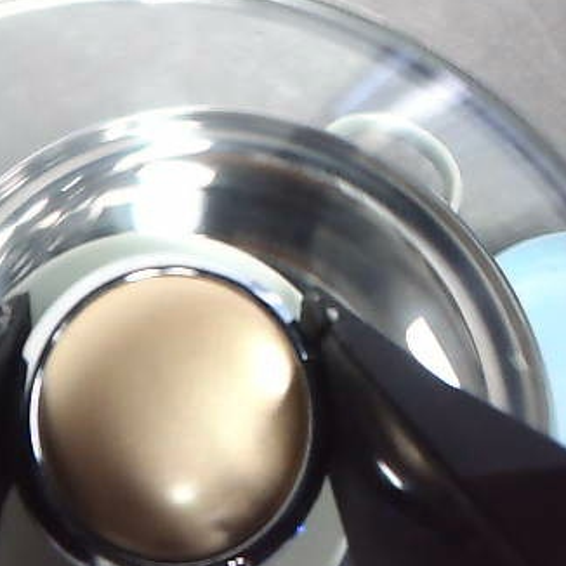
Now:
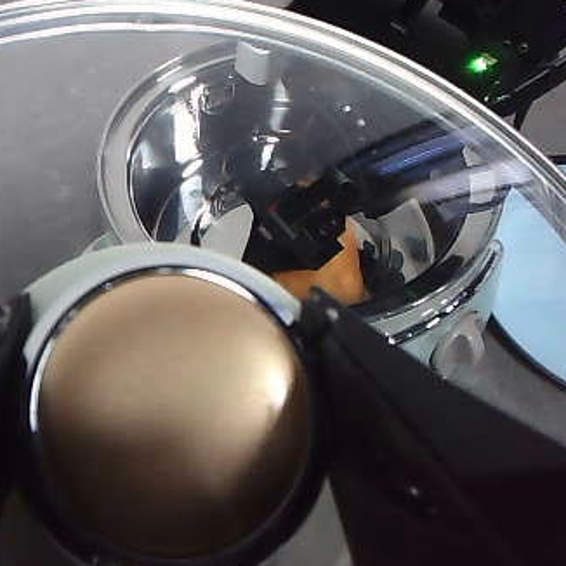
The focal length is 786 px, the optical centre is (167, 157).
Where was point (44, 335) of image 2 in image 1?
moved
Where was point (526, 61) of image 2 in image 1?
moved
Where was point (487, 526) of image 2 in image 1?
on the gripper
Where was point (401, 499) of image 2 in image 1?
on the gripper
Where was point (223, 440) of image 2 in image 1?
moved
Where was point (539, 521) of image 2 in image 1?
on the gripper
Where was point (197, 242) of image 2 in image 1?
out of view
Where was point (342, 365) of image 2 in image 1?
on the gripper
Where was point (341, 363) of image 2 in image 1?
on the gripper
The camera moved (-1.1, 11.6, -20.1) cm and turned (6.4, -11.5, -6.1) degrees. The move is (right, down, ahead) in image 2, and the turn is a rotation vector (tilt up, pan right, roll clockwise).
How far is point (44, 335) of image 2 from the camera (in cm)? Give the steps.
Same point in image 1: it moved, so can't triangulate
Estimated depth ≈ 11.1 cm
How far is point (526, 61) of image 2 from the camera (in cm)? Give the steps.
Same point in image 1: it moved, so can't triangulate
Estimated depth ≈ 33.8 cm
